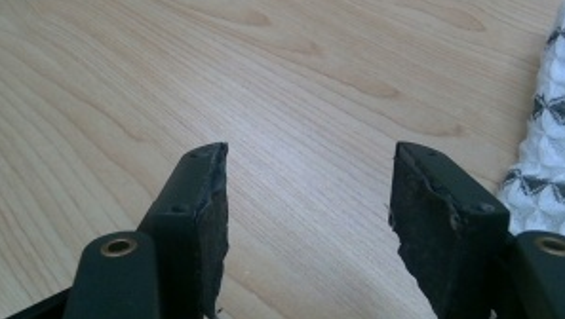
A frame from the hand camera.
[INFO] nearer to lens (pixel x=58, y=272 / pixel x=111, y=135): Pixel x=58, y=272.
[INFO] pixel x=6, y=40 to pixel x=111, y=135 straight line: 4.5 inches.
[INFO] proximity winner pixel x=499, y=86 vs pixel x=6, y=40: Pixel x=499, y=86.
[INFO] deeper object, pixel x=126, y=289 vs pixel x=558, y=0: Pixel x=558, y=0.
